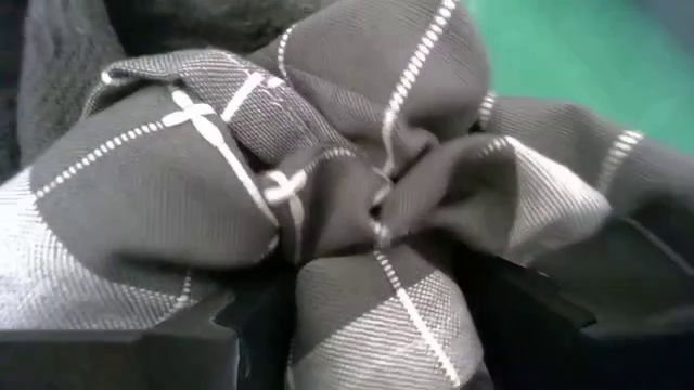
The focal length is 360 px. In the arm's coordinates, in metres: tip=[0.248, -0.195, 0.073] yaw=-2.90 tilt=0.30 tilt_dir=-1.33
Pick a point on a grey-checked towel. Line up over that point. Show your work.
Grey-checked towel: at (374, 232)
Spot straight below the gripper: (384, 255)
Gap right in the image ≈ -0.005 m
Gap up in the image ≈ 0.012 m
Image right, in the arm's axes = (cos(yaw), sin(yaw)) = (cos(-2.90), sin(-2.90)) = (-0.971, -0.239)
Image up, in the arm's axes = (-sin(yaw), cos(yaw)) = (0.239, -0.971)
Move = gap right * image right + gap up * image up = -0.005 * (-0.971, -0.239) + 0.012 * (0.239, -0.971) = (0.008, -0.010) m
Goal = tip + move = (0.248, -0.195) + (0.008, -0.010) = (0.256, -0.205) m
Distance to move = sqrt(0.008^2 + (-0.010)^2) = 0.013 m
Lined up to begin with (within 0.02 m)? 0.013 < 0.02, so yes
